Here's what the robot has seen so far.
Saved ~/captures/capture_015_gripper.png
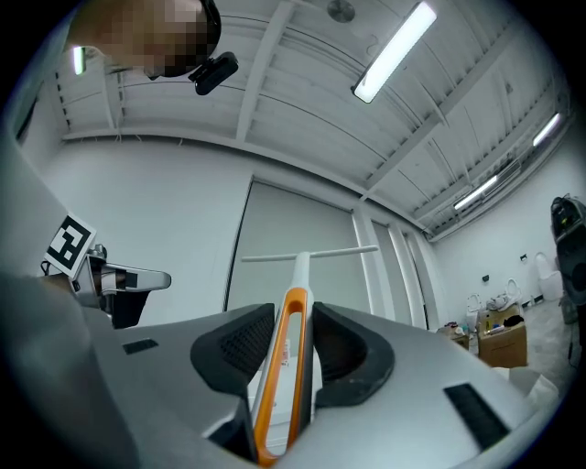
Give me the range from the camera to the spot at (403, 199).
7.2 ft
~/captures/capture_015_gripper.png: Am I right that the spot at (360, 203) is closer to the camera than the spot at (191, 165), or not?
no
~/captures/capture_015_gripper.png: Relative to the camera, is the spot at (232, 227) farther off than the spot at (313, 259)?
no
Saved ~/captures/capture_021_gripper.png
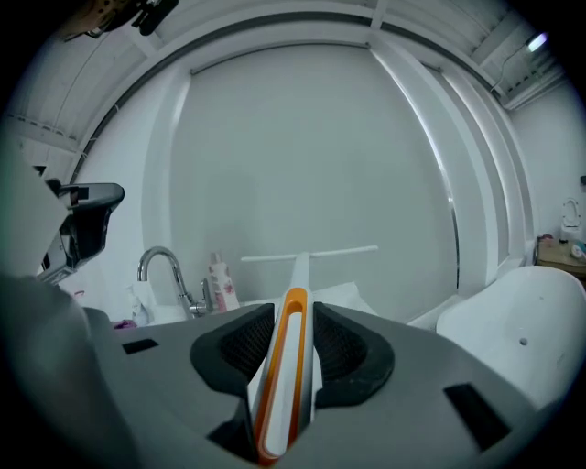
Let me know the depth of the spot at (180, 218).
1.8 ft
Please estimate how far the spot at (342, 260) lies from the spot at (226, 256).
1.6 ft
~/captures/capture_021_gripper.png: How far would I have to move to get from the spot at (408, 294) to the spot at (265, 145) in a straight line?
3.2 ft
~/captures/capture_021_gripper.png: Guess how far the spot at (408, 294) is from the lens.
1.7 ft
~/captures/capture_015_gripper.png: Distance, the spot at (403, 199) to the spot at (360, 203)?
3.7 ft
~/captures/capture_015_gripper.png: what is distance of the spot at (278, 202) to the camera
5.0 ft
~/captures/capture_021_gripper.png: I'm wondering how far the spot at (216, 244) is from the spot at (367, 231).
2.1 ft
